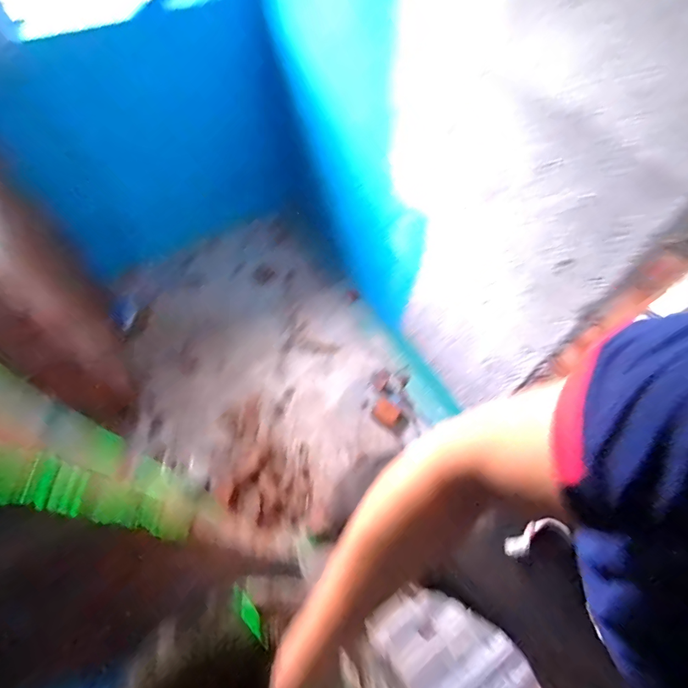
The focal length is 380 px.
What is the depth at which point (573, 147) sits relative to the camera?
69.5 centimetres

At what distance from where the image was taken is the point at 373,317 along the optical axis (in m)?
1.81

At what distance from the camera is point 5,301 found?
1136 mm

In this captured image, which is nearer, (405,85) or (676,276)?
(676,276)

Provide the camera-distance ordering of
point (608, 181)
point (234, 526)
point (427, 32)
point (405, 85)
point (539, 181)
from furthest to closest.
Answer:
point (234, 526) > point (405, 85) > point (427, 32) > point (539, 181) > point (608, 181)

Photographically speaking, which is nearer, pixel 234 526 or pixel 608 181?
pixel 608 181

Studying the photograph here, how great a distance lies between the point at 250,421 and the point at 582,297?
50.35 inches

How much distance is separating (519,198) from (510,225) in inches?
2.98

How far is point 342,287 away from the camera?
1841mm

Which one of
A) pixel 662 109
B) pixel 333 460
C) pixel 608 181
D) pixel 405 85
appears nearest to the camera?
pixel 662 109

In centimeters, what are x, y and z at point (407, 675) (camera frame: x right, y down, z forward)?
(10.4, 54.1, 62.5)

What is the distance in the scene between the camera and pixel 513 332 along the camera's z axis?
1.10m

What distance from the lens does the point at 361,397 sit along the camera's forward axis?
1.77m

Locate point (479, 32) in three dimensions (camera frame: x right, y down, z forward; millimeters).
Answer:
(291, -671, 823)

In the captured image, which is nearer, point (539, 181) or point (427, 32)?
point (539, 181)

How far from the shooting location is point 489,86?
0.84m

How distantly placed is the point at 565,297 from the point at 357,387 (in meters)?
1.05

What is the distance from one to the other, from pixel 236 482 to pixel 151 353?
2.245 feet

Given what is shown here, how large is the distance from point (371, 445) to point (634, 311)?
109.5 cm

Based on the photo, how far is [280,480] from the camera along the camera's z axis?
152.5 centimetres

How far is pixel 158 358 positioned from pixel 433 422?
124.4 cm

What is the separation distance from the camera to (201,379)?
5.808ft

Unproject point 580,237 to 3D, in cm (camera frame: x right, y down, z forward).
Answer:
(47.2, -21.3, 76.6)
